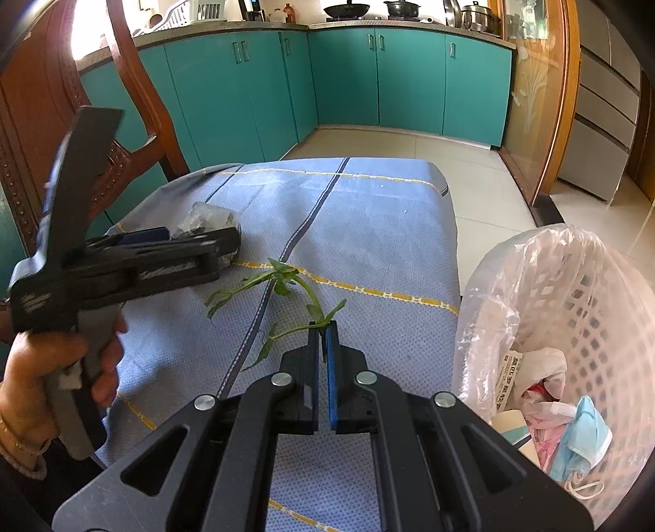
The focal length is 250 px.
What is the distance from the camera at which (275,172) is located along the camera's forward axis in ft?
1.054

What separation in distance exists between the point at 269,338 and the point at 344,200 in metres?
0.162

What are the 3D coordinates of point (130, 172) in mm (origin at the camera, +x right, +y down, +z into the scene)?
(-280, -135, 265)

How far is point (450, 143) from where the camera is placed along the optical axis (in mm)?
1351

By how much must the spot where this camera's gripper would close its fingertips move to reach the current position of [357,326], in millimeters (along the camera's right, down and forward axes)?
(21, 3, 32)

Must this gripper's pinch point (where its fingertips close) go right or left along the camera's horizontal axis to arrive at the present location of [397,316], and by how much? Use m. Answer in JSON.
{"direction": "right", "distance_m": 0.048}

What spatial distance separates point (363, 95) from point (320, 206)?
1522 mm

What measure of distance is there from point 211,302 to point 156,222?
0.199 metres

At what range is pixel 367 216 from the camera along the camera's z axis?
0.234m

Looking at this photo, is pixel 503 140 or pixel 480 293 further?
pixel 503 140

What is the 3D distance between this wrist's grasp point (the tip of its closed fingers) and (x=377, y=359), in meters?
0.040

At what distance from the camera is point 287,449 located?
11.2 cm

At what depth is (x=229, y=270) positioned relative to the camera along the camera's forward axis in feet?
0.694

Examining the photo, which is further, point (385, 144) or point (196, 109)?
point (385, 144)

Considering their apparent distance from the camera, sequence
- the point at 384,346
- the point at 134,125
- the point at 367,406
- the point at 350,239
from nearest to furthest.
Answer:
the point at 367,406 → the point at 384,346 → the point at 350,239 → the point at 134,125

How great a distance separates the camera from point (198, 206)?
206 millimetres

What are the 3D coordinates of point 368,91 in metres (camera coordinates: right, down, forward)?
(0.281, -1.111, 1.309)

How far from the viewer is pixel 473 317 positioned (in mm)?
103

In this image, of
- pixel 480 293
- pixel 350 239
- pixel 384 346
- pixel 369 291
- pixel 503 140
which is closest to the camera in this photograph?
pixel 480 293

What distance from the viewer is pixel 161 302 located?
0.198m

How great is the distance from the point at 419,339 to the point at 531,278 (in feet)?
0.282

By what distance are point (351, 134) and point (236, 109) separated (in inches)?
34.78

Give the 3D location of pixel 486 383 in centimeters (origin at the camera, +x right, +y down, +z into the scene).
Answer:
(6.6, 4.8, 7.9)

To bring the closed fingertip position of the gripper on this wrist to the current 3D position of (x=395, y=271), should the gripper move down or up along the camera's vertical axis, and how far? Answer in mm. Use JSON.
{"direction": "up", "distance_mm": 32}

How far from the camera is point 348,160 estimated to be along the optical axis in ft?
1.044

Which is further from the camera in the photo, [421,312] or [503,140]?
[503,140]

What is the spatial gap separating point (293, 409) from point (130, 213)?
0.361m
